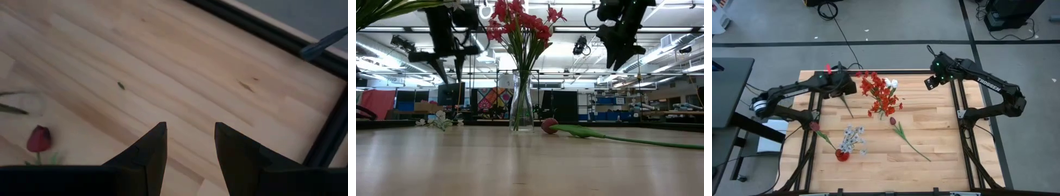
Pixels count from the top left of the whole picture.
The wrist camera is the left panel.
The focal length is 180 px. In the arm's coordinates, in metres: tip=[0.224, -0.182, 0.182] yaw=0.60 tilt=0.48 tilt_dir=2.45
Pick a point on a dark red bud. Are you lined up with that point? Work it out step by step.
Dark red bud: pixel (37, 138)
Where the gripper would land: (198, 120)
Offset right in the image: about -0.265 m
Offset up in the image: about -0.031 m
Image right, in the arm's axes = (cos(yaw), sin(yaw)) = (cos(0.60), sin(0.60)) = (0.825, 0.565)
Image up, in the arm's axes = (-sin(yaw), cos(yaw)) = (-0.565, 0.825)
Move = offset right * image right + offset up * image up = -0.265 * (0.825, 0.565) + (-0.031) * (-0.565, 0.825) = (-0.201, -0.175) m
Target = tip + move = (0.224, -0.182) + (-0.201, -0.175) = (0.023, -0.357) m
Length of the move = sqrt((-0.201)^2 + (-0.175)^2) = 0.267 m
Lined up (within 0.02 m)? 0.267 >= 0.02, so no
